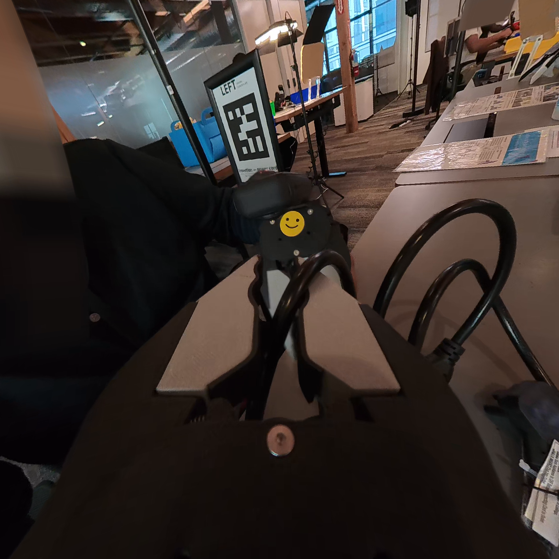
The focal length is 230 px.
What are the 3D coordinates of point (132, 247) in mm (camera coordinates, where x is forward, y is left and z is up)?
(346, 217, 47)

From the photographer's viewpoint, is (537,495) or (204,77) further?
(204,77)

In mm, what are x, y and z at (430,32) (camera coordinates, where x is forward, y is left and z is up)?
(4461, -2871, 4693)

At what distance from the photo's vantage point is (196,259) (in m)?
0.434

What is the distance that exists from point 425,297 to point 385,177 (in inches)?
114.53

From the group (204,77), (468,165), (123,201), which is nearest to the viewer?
(123,201)

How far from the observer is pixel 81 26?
276.7 centimetres

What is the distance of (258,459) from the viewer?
0.047m

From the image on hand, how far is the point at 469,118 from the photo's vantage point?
2.737 feet

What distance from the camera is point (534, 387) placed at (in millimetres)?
174

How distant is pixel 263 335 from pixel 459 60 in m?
1.912

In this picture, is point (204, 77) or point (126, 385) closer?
point (126, 385)

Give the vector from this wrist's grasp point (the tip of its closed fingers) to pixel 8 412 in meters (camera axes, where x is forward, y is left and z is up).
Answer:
(0.090, 0.280, -0.152)

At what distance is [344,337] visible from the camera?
3.11 inches

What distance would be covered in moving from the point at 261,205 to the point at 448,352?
0.182 m

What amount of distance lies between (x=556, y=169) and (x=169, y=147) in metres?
2.226

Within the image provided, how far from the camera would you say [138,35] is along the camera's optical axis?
314.7 cm

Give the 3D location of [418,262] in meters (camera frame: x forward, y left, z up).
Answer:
(0.359, -0.213, 0.026)

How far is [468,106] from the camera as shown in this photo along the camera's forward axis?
956mm

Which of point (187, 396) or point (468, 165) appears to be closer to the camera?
point (187, 396)

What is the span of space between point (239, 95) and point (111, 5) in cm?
390.8

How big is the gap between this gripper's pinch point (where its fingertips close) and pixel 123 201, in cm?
32.1

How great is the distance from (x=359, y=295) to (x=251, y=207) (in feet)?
0.774

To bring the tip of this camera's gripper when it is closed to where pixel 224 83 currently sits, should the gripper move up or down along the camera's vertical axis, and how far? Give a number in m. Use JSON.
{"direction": "up", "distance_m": 0.514}

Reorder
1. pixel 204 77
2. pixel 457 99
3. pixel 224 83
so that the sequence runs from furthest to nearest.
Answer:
pixel 204 77 → pixel 457 99 → pixel 224 83

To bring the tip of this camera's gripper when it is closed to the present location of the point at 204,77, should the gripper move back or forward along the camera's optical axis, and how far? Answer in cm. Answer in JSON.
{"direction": "forward", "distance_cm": 354.7}

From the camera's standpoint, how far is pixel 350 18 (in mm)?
4785
